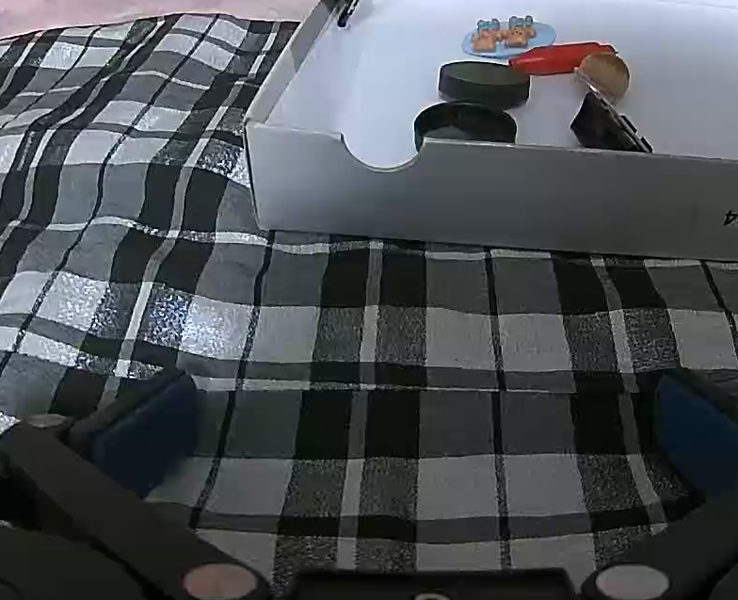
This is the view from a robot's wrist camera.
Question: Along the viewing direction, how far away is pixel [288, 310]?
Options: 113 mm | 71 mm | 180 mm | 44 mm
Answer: 180 mm

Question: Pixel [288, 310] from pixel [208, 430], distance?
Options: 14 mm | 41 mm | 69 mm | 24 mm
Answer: 41 mm

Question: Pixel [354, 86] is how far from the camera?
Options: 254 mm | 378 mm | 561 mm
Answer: 254 mm

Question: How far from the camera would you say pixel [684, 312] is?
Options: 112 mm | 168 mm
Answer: 168 mm

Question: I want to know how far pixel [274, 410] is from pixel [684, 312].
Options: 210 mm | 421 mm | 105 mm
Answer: 105 mm

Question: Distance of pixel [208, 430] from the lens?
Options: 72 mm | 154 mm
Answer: 154 mm

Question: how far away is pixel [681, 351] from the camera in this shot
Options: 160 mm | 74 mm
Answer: 160 mm

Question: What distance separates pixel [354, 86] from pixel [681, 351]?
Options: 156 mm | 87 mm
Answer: 156 mm

